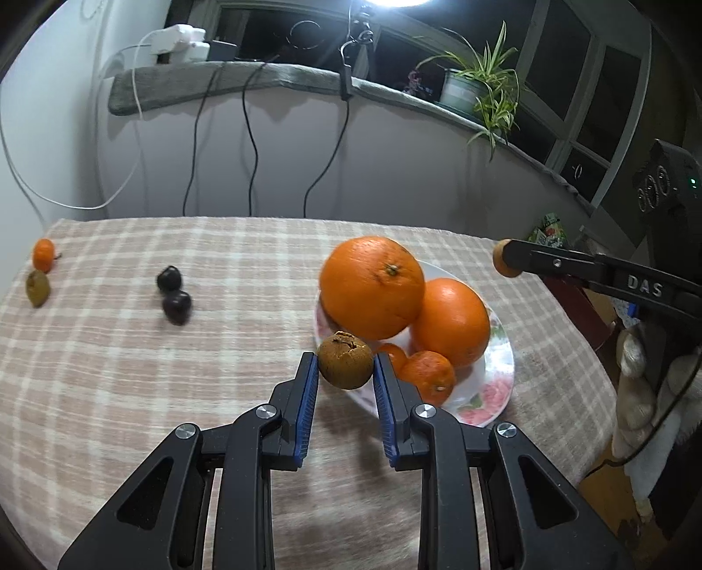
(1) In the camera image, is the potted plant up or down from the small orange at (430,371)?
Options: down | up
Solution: up
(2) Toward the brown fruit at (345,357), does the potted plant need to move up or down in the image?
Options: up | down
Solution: down
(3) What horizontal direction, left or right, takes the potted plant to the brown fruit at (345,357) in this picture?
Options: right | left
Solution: left
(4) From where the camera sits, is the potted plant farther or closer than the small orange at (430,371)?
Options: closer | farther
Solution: farther
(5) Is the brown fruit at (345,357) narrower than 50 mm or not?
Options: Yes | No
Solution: Yes
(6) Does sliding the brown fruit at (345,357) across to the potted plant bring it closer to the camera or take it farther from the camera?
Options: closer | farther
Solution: farther
